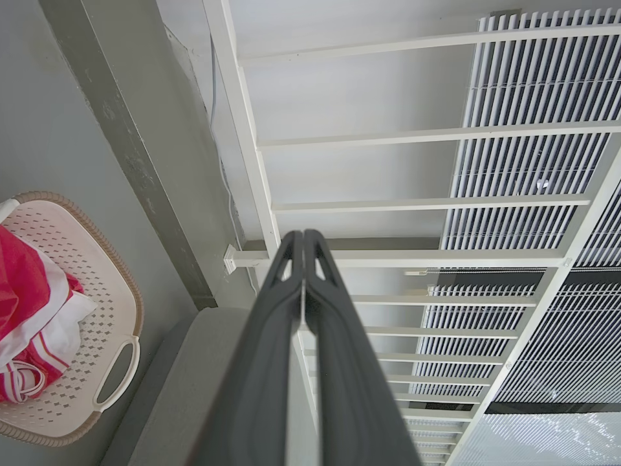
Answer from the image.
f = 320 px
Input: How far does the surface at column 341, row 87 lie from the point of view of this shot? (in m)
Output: The surface at column 341, row 87 sits about 0.890 m away.
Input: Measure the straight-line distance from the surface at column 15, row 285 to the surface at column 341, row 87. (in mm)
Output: I'd say 846 mm.
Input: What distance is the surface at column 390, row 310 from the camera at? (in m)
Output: About 1.283 m from the camera.
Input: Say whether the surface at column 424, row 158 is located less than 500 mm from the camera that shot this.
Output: Nope
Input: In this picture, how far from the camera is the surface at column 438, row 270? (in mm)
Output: It's 1081 mm away.
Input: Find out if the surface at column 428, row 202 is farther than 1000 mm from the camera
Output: Nope
